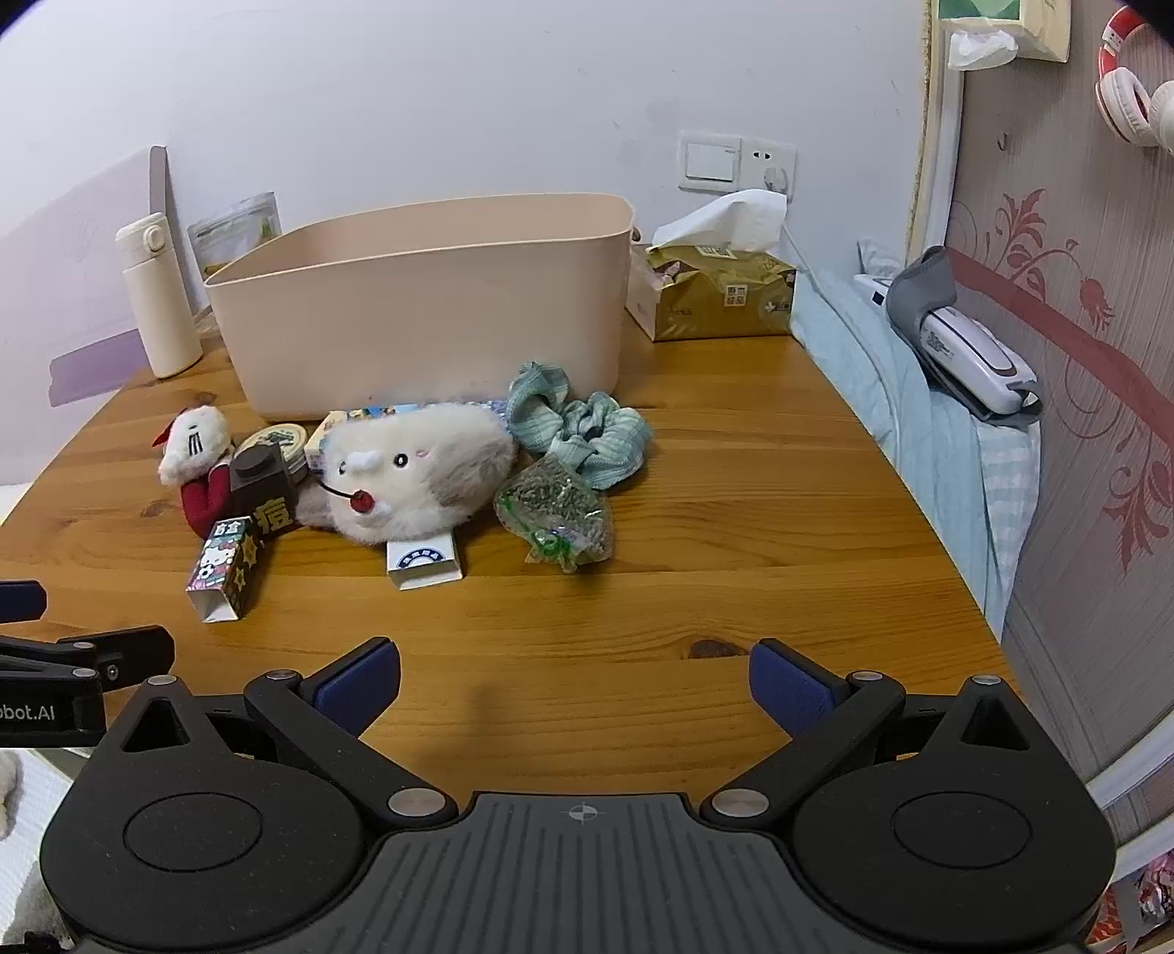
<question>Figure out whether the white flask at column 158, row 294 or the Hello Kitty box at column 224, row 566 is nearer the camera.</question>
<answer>the Hello Kitty box</answer>
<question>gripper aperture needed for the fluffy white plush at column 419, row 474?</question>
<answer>about 5.8 cm</answer>
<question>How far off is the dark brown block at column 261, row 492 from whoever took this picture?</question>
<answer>about 25.3 cm</answer>
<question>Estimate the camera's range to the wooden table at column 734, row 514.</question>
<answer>about 28.1 cm</answer>
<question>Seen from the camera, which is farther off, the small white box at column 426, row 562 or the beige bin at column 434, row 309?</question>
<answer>the beige bin</answer>
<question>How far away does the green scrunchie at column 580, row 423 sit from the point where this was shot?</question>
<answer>about 31.3 cm</answer>
